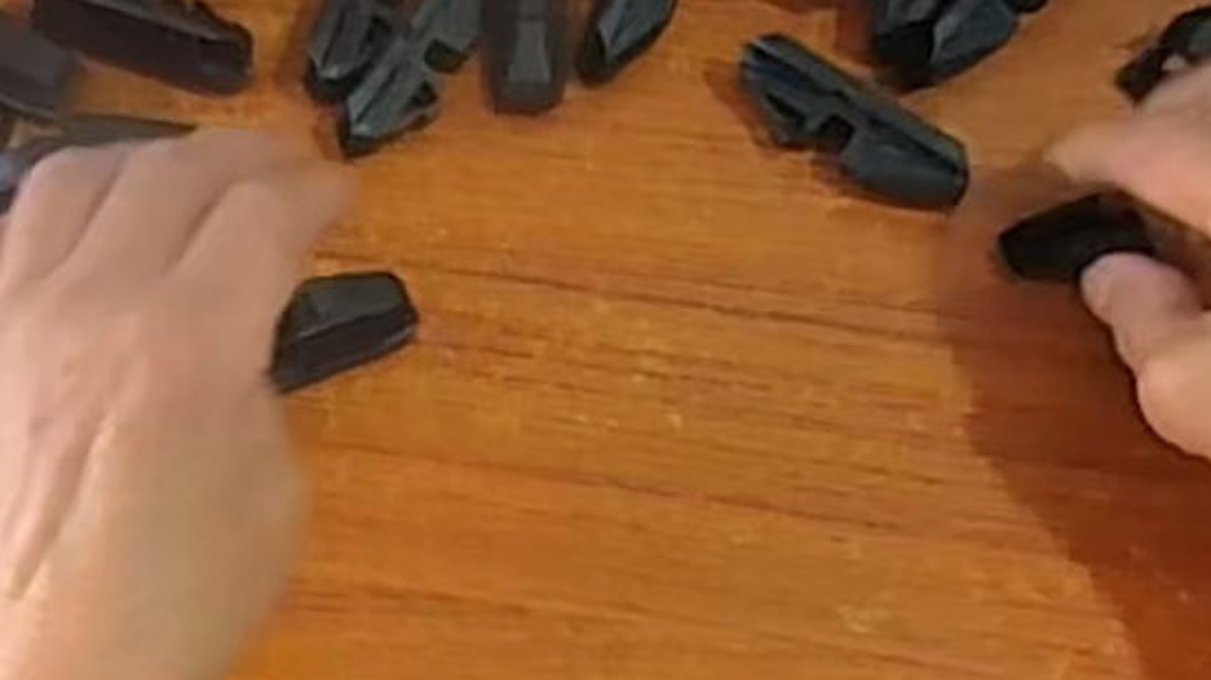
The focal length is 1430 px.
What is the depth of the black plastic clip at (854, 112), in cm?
39.9
